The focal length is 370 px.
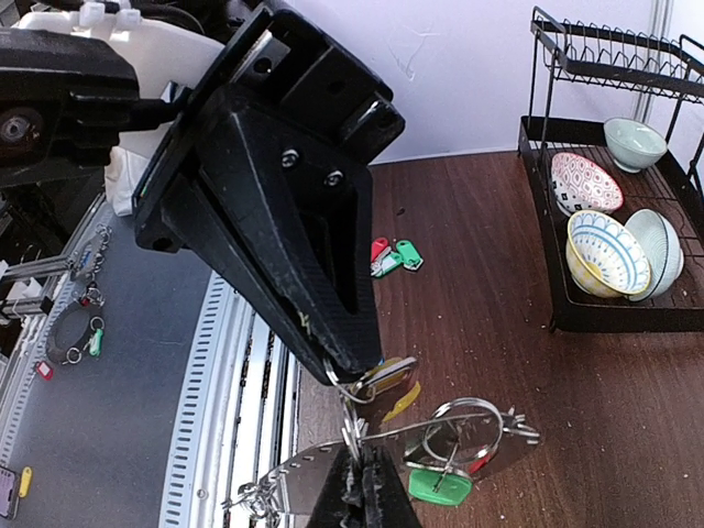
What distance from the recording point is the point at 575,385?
1.121 ft

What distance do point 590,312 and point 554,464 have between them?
157mm

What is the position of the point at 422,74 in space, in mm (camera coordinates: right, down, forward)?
(117, -329, 600)

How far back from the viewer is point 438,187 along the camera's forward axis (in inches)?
23.19

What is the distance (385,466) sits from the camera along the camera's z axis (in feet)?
0.26

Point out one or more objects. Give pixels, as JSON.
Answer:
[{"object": "green-tagged key", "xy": [438, 484]}, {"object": "yellow-tagged key", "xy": [387, 378]}]

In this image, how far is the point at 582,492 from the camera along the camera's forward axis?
0.874 feet

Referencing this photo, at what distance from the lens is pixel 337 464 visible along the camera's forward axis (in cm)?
8.0

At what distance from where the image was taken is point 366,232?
0.12 meters

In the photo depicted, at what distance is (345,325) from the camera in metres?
0.10

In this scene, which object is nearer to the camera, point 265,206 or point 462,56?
point 265,206

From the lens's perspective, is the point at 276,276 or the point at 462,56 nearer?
the point at 276,276

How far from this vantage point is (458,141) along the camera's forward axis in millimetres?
685

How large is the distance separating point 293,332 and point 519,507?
0.33 metres

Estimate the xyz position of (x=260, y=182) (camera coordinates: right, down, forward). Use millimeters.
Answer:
(-25, -20, 91)

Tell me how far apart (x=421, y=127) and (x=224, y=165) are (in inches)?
25.14

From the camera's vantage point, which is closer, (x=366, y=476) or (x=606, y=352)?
(x=366, y=476)

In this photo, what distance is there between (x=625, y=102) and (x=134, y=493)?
1.06m
